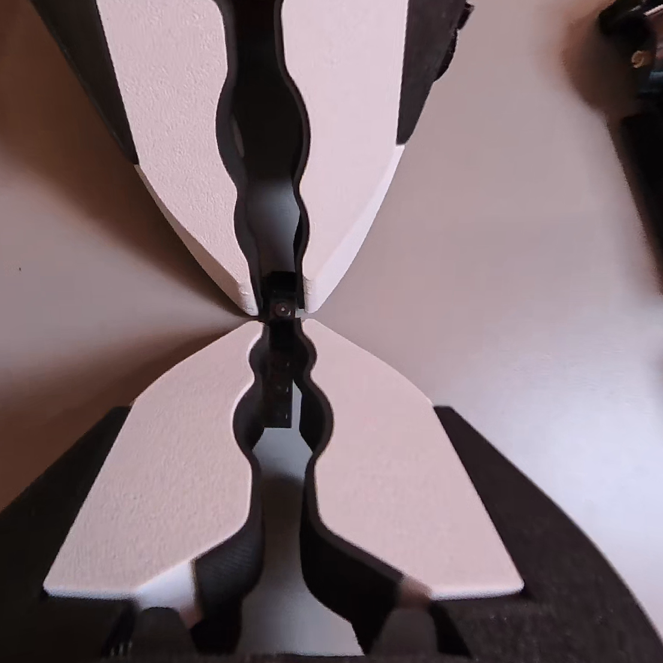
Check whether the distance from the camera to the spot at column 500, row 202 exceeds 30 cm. No
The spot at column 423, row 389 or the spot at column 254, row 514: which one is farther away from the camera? spot at column 423, row 389
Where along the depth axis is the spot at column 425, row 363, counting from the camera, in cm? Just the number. 16.3
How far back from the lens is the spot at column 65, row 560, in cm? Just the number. 6.2
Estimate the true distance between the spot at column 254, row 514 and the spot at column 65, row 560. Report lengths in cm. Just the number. 2.7
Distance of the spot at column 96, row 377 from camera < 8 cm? No
